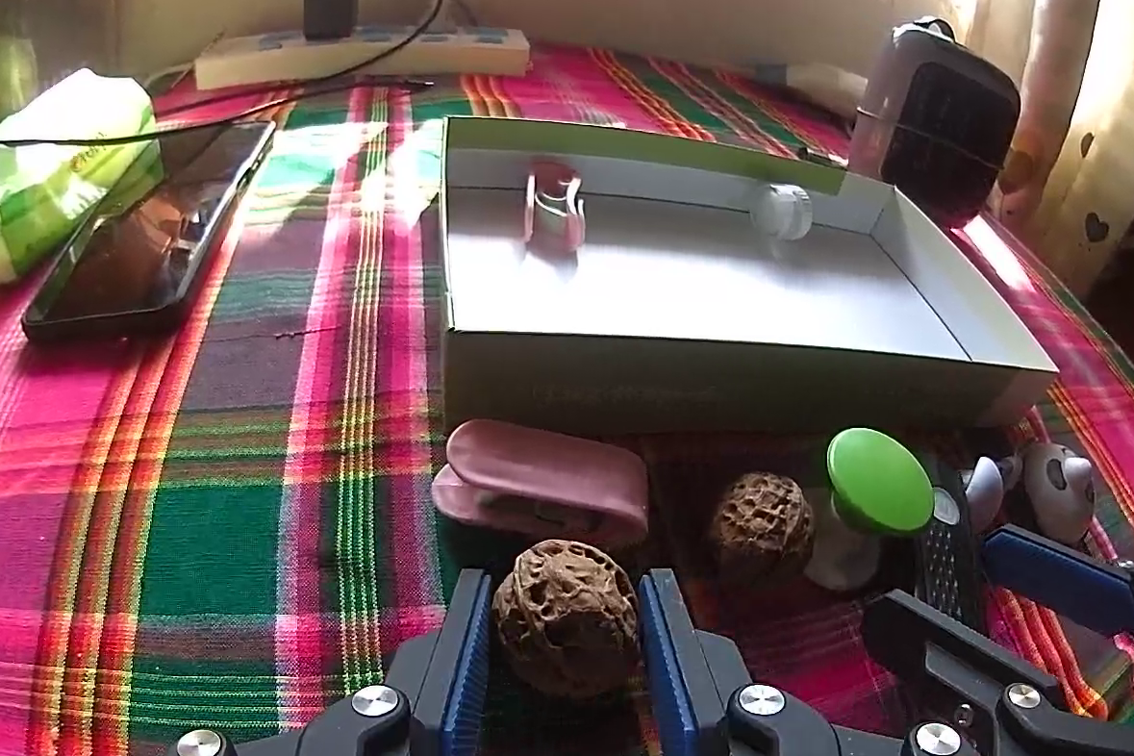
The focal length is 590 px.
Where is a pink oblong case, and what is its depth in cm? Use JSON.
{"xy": [541, 487], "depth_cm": 12.3}
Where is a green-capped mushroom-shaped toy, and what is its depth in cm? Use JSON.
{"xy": [877, 479], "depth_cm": 13.1}
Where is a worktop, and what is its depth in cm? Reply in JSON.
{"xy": [84, 513], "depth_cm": 11.8}
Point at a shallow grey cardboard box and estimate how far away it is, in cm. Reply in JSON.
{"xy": [718, 369], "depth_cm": 15.0}
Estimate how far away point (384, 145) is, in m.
0.27
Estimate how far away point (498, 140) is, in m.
0.23
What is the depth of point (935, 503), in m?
0.14
